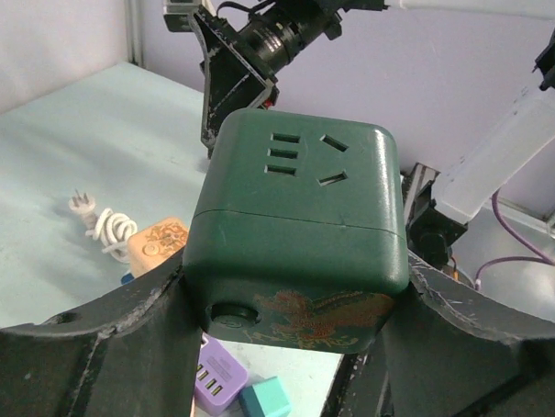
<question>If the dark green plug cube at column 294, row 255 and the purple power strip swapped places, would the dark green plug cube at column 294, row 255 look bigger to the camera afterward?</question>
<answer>no</answer>
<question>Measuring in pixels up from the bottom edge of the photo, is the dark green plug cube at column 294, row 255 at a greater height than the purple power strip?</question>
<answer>yes</answer>
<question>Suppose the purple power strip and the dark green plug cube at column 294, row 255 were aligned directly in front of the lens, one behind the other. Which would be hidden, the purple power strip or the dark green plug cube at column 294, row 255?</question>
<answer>the purple power strip</answer>
